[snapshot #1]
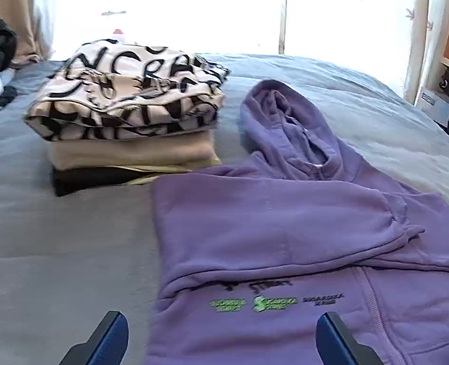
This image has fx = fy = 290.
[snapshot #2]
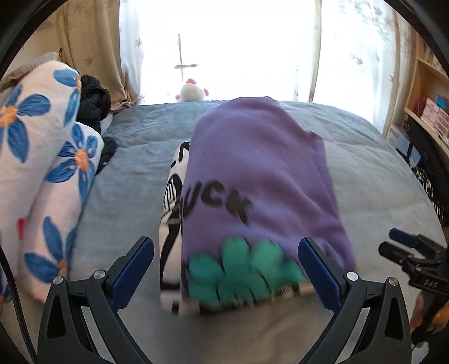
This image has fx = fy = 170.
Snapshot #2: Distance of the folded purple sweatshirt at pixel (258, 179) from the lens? 173 millimetres.
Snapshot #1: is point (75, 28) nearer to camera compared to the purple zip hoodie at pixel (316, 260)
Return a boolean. False
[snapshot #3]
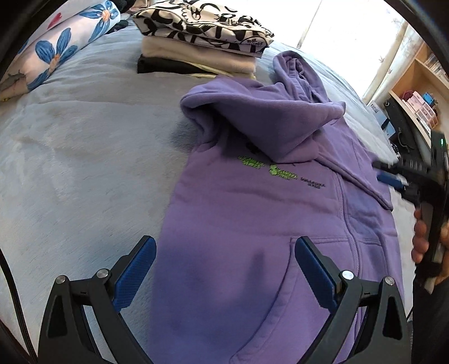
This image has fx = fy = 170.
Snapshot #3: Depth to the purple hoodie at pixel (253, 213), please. 174 millimetres.
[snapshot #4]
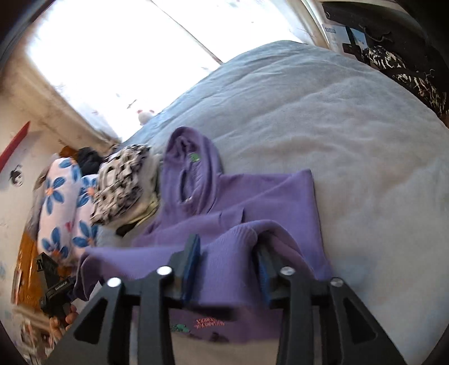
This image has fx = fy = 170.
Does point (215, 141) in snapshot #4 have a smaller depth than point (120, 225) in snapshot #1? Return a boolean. False
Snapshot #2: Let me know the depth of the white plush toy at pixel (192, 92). 864 millimetres.
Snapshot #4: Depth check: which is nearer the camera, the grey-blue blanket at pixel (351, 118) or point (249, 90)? The grey-blue blanket at pixel (351, 118).
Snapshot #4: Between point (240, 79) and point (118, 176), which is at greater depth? Point (240, 79).
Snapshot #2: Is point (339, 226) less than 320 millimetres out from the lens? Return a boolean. True
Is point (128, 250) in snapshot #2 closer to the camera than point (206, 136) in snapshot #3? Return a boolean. False
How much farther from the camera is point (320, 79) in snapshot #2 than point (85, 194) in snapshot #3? 614 millimetres.
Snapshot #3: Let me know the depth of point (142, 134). 196 millimetres.
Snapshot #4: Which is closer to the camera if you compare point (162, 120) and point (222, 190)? Point (222, 190).
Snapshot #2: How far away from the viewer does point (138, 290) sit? 288 millimetres.
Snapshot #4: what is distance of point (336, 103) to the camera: 325 millimetres.
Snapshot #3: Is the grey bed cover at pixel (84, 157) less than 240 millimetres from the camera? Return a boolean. True
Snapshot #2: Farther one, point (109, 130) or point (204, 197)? Point (109, 130).
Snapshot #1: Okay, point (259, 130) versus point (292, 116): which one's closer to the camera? Point (259, 130).
